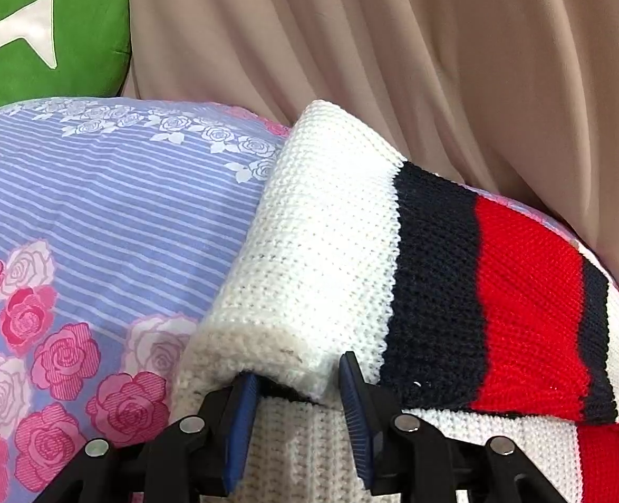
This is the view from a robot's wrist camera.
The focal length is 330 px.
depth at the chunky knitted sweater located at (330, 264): 5 inches
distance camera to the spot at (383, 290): 5 inches
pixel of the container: Not in this picture
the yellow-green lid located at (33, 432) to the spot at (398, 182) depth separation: Not in view
